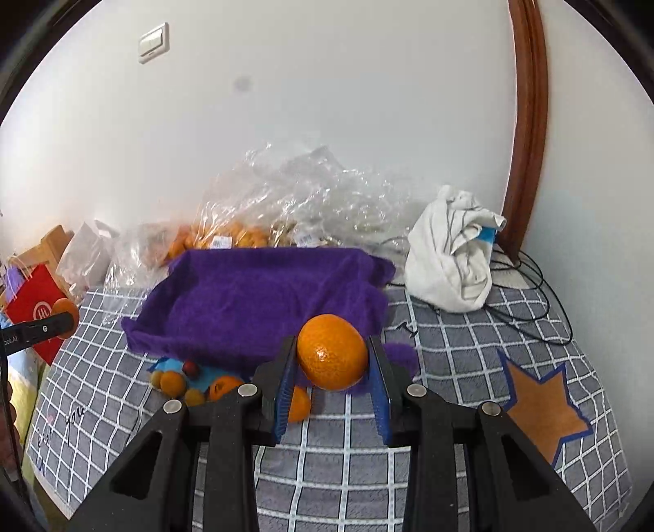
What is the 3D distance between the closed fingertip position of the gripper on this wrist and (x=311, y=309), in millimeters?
215

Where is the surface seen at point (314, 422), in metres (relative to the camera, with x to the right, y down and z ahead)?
(-0.018, 0.146, 0.228)

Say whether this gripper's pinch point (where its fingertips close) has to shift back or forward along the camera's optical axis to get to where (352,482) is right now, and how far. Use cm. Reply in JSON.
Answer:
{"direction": "forward", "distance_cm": 4.6}

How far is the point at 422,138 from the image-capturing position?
42.6cm

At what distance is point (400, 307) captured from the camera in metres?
0.337

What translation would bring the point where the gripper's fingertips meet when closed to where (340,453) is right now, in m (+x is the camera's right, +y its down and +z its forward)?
(0.007, 0.130, 0.071)

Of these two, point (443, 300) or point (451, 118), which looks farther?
point (451, 118)

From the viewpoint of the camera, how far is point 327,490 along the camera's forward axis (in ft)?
0.557

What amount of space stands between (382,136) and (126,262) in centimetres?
58.5

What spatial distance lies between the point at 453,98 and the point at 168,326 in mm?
657

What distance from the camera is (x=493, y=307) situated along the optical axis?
33.1 centimetres

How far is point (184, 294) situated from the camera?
37.9cm

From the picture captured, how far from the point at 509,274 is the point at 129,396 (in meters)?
0.652

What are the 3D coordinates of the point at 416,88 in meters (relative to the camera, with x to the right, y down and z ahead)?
(0.160, -0.362, 0.361)

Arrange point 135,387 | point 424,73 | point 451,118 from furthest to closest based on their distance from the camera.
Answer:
point 451,118, point 424,73, point 135,387

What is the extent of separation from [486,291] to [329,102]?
42.4 cm

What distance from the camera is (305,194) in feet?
1.514

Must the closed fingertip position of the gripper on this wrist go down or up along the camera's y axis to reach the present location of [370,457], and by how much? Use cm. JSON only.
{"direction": "down", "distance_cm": 13.3}

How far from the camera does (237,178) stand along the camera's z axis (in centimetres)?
44.8

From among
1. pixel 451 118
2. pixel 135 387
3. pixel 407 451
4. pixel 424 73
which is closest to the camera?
pixel 407 451

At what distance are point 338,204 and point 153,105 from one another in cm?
49.7

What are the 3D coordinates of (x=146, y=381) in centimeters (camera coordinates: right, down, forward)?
(-25.3, 14.0, 25.5)

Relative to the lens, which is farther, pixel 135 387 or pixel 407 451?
pixel 135 387

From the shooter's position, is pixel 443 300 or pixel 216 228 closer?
pixel 443 300

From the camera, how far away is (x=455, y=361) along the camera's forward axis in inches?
10.41

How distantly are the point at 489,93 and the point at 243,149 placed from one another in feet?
1.741

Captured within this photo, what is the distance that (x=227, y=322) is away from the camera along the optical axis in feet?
1.093
